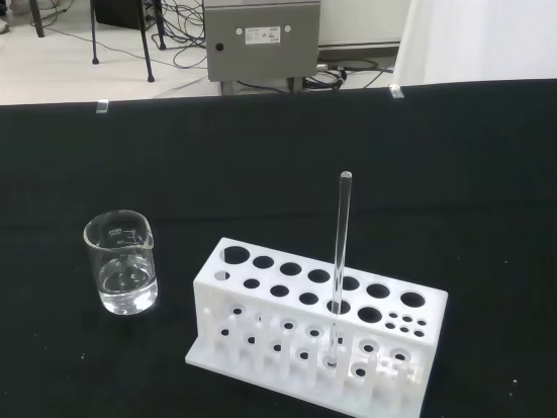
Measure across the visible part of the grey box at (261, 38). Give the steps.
Actual span ≈ 46.0 cm
Endpoints: (206, 38), (318, 38)
Span in the image = 318 - 206 = 112 px
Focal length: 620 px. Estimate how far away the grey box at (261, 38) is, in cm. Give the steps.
Distance from the camera = focal length * actual span / span in the image = 620 * 46.0 / 112 = 254.6 cm
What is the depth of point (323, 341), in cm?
57.3
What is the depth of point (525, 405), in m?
0.581
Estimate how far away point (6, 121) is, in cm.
102.5
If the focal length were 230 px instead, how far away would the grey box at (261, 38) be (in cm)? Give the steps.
Distance from the camera = focal length * actual span / span in the image = 230 * 46.0 / 112 = 94.5 cm
